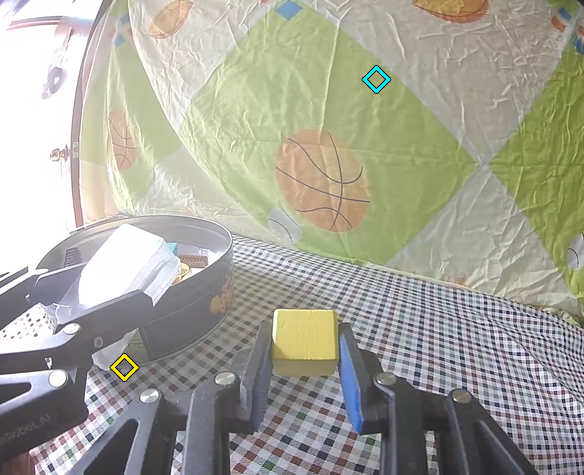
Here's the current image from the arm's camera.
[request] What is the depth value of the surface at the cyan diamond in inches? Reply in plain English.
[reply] The z-distance from the camera to the surface at the cyan diamond is 12.0 inches.
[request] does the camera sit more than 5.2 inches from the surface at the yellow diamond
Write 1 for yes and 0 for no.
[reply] 1
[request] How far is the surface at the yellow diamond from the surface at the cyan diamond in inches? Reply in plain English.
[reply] The 3D distance between the surface at the yellow diamond and the surface at the cyan diamond comes to 18.0 inches.
